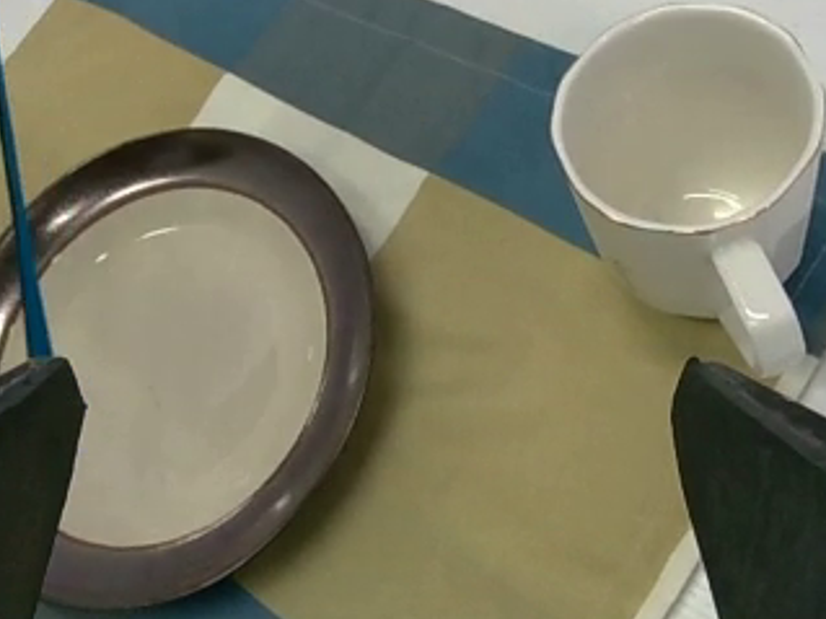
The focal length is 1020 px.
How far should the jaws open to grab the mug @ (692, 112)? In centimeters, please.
7.5cm
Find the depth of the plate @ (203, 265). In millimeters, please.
482mm
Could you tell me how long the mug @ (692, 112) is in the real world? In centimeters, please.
10.8cm
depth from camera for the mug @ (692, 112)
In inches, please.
14.1in
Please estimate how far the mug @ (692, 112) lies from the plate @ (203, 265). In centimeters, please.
23.6cm
